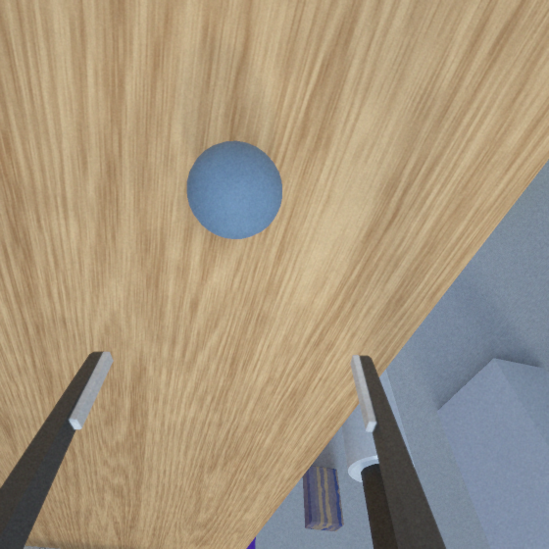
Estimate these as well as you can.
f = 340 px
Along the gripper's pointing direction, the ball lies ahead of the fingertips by 9.7 cm.
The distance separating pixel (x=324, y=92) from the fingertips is 16.3 cm.
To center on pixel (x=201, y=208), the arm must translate left.
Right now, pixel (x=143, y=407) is 35.7 cm from the gripper tips.
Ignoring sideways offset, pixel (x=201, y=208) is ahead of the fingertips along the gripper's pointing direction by 9.9 cm.
